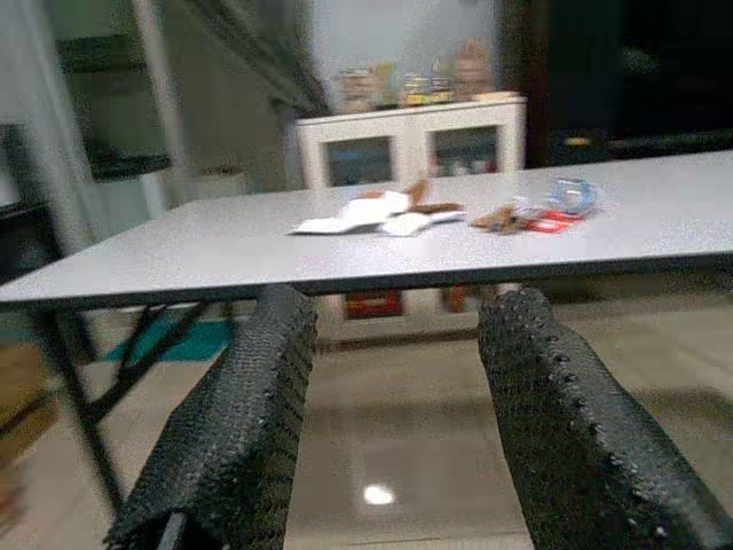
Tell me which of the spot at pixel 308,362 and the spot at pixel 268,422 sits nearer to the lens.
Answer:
The spot at pixel 268,422
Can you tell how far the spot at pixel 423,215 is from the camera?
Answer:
72.5 cm
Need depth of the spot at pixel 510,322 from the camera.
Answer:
8.8 cm
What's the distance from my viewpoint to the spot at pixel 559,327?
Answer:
8.1 cm
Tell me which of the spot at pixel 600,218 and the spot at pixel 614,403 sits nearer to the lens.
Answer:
The spot at pixel 614,403
